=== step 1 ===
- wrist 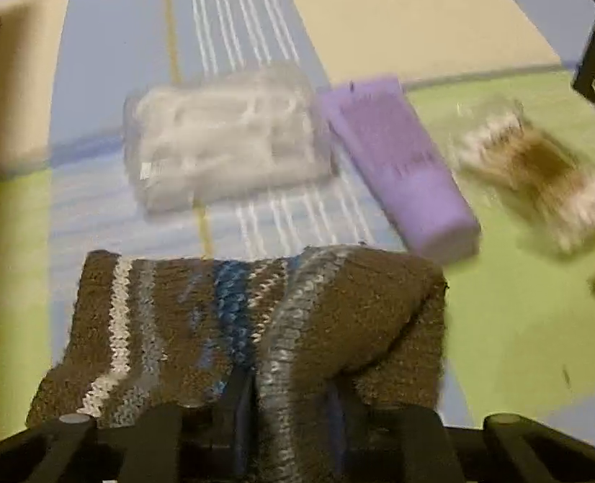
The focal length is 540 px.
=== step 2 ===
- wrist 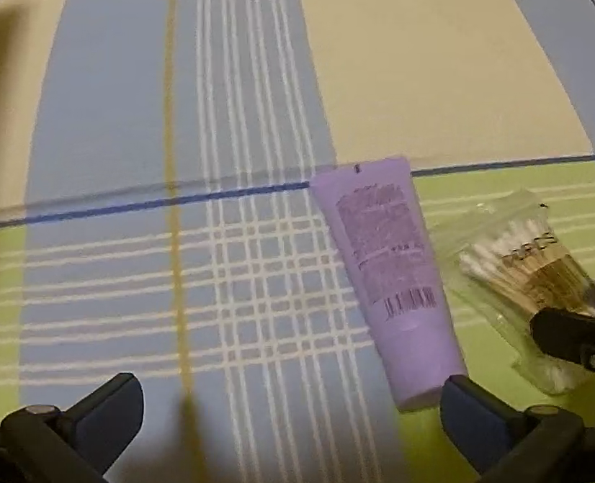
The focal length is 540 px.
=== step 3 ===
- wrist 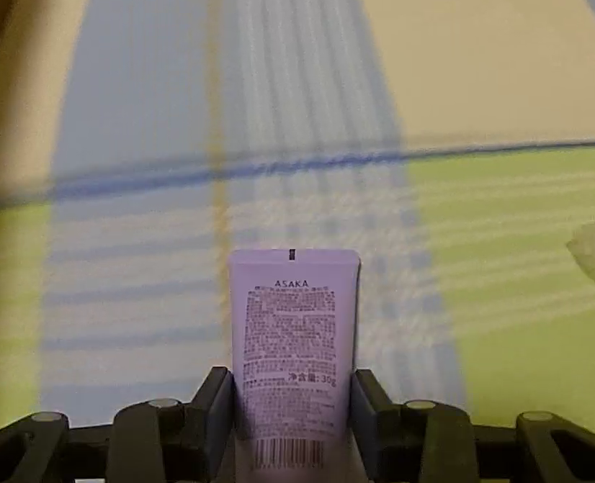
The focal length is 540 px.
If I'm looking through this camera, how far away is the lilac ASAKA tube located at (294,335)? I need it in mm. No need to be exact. 135
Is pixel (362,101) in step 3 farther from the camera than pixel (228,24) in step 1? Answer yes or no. No
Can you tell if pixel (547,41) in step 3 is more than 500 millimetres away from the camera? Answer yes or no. No
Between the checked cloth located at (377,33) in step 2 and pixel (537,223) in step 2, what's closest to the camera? pixel (537,223) in step 2
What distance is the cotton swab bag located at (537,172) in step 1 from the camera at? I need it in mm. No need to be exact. 208
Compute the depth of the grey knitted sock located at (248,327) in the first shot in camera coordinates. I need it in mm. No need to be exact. 142
